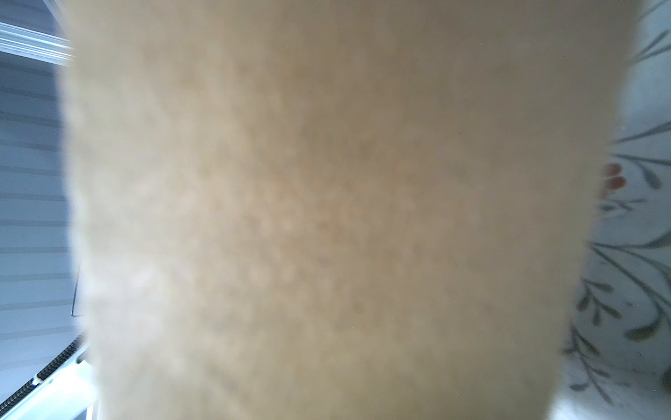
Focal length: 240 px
What's the depth of point 603,261 in this frame? (Unit: centimetres)
10.2 cm
Give me the range from the camera to point 405,405. (Unit: centimetres)
7.6 cm
How far away from the viewer does point 84,358 sit? (Unit: centimetres)
27.8 cm
What's the camera's distance to point 265,357? (Unit: centimetres)
7.3 cm
Work out how far point 416,374 is from the camera's viewpoint. (Unit: centimetres)
6.8 cm
